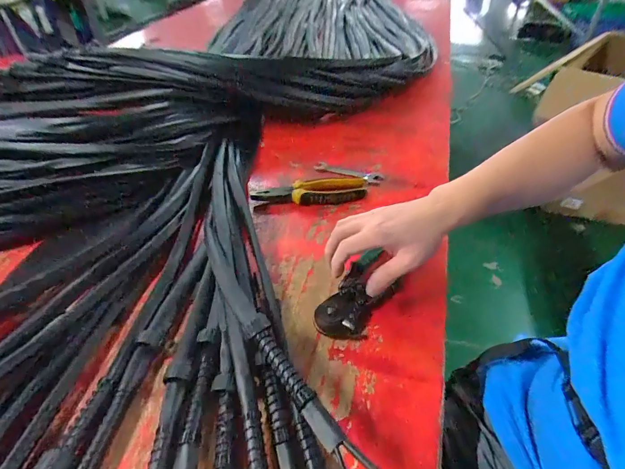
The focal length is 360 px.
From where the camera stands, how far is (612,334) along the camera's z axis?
13.21 inches

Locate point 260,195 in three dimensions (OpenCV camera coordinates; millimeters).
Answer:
(-91, -68, 622)

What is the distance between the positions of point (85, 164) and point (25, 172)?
102 millimetres

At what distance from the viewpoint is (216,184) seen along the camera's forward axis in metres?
0.62

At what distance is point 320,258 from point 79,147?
0.48m

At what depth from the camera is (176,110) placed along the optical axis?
76.2 cm

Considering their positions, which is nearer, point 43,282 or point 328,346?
point 328,346

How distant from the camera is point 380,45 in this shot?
1.16 meters

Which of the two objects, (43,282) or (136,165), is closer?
(43,282)

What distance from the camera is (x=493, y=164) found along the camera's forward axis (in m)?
0.47

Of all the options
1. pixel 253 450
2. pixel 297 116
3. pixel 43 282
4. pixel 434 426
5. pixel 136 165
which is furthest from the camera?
pixel 297 116

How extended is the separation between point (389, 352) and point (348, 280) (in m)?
0.11

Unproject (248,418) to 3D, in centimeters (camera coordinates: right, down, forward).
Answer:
(-6.1, 17.7, 34.3)

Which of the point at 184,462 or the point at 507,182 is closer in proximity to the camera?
the point at 184,462

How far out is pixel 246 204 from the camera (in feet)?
2.01

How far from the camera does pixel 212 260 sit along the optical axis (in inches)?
19.71

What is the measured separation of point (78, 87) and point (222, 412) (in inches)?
36.47

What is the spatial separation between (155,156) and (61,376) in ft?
1.32

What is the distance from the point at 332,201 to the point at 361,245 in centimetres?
20.8

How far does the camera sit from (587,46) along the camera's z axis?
6.472ft

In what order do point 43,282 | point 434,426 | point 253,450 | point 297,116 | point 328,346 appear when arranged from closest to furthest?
point 253,450 < point 434,426 < point 328,346 < point 43,282 < point 297,116

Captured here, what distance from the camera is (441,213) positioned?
44.4 cm

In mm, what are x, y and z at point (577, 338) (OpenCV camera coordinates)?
(264, 104, 356)
